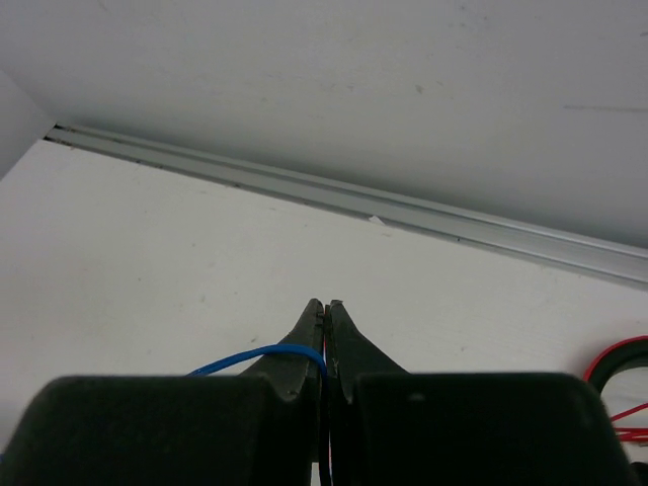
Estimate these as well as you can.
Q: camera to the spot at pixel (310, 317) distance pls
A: Roughly 12.2 cm.
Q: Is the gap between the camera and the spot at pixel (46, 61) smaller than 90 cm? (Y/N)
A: Y.
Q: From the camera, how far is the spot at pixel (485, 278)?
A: Roughly 42.6 cm.
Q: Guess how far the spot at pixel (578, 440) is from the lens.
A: Roughly 3.1 cm.
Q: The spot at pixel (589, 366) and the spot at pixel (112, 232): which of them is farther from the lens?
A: The spot at pixel (112, 232).
